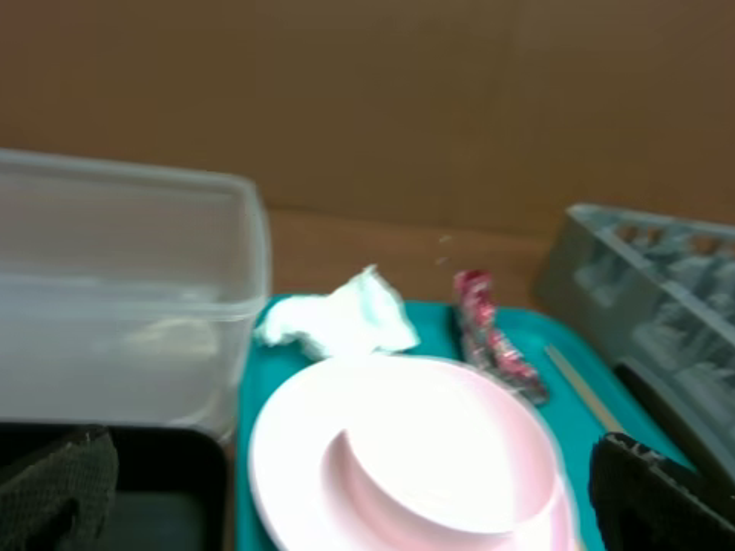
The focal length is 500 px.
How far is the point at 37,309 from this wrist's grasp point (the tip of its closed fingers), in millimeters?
186

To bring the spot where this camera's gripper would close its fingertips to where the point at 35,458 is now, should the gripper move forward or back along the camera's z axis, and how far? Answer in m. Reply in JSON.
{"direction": "back", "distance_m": 0.021}

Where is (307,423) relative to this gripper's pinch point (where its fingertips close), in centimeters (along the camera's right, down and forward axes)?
(-3.4, 5.7, 21.1)

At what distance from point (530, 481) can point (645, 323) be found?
195mm

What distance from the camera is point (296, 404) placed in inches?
12.31

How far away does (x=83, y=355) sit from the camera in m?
0.229

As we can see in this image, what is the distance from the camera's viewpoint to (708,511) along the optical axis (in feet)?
0.218

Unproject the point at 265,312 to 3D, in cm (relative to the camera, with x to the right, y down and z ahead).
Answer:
(-8.2, 3.0, 39.8)

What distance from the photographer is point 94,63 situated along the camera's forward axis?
1.634 ft

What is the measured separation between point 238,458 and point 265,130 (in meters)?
0.398

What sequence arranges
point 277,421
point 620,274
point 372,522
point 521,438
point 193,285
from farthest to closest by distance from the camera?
point 620,274
point 193,285
point 521,438
point 277,421
point 372,522

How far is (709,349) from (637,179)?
42.2cm

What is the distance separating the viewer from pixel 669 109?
0.669m

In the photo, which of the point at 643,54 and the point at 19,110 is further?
the point at 643,54

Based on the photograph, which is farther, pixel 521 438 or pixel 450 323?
pixel 450 323

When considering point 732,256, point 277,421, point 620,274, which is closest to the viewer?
point 277,421

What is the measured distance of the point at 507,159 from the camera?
653 millimetres

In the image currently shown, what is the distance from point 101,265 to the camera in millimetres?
393

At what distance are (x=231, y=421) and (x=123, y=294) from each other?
0.558 feet

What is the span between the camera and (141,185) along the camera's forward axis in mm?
368

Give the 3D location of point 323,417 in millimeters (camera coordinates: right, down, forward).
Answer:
(-28, 90, 316)

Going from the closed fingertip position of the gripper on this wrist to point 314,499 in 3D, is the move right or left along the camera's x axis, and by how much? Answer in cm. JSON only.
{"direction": "left", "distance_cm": 2.5}

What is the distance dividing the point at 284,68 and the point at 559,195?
40.9 cm

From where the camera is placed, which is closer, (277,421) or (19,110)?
(277,421)

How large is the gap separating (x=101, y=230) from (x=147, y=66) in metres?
0.226

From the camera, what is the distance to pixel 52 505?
75 mm

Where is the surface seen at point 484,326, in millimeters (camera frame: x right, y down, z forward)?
(96, 42, 414)
